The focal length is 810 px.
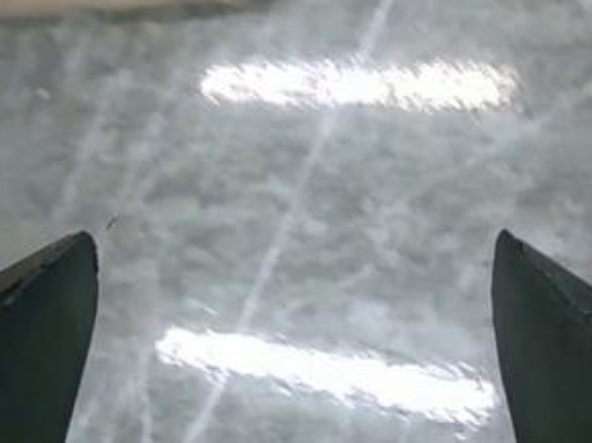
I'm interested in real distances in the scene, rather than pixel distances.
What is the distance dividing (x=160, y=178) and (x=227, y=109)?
0.142ft

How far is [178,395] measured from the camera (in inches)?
13.35

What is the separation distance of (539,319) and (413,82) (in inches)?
7.28

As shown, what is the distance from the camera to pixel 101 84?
35.4 cm

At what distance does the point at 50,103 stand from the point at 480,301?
0.214 meters

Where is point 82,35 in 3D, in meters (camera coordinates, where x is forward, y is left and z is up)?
(0.359, 0.096, 0.084)

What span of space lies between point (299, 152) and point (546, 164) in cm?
9.4

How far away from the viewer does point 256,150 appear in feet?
1.048

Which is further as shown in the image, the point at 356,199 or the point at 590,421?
the point at 356,199

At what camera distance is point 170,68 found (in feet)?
1.107

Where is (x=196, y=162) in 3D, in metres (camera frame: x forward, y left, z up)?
(0.333, 0.041, 0.025)

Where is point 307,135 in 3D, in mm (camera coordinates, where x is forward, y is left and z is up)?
(309, -4, 33)

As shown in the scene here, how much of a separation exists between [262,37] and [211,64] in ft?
0.084

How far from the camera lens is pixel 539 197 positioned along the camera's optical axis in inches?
10.62

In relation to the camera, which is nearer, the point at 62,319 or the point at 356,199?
the point at 62,319

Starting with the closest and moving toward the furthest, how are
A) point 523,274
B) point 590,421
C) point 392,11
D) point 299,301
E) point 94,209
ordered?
point 590,421
point 523,274
point 392,11
point 299,301
point 94,209

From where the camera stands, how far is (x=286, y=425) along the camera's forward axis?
1.039 ft

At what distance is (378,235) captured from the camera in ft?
0.974

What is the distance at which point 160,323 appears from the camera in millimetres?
343

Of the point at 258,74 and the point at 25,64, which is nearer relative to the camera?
the point at 258,74

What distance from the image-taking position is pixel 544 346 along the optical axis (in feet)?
0.372

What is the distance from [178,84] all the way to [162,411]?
13.7cm

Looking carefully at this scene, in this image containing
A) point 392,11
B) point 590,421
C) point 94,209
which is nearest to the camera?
point 590,421
